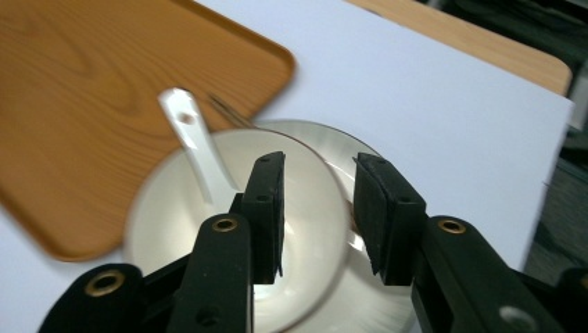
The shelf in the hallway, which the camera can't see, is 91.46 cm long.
Question: Given 30 cm, is the bowl at pixel (x=172, y=229) nearer the camera than that? Reply YES or NO.
Answer: YES

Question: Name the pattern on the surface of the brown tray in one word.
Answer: Woodgrain

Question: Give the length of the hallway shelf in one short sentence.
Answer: The hallway shelf is 91.46 cm long.

Question: how far apart the spot at pixel (x=190, y=139) and the point at (x=68, y=122)
Reply in plain English.
Answer: The estimated distance from the point at (x=68, y=122) to the spot at pixel (x=190, y=139) is 17.4 cm.

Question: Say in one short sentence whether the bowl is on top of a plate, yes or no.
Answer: Yes, the bowl is on top of a plate.

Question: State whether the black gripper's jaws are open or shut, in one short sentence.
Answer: The gripper's jaws are open.

Question: Checking: how far is the spot at pixel (x=190, y=139) from my camera right now? Reply in plain English.
Answer: The distance from the camera to the spot at pixel (x=190, y=139) is 17.3 cm.

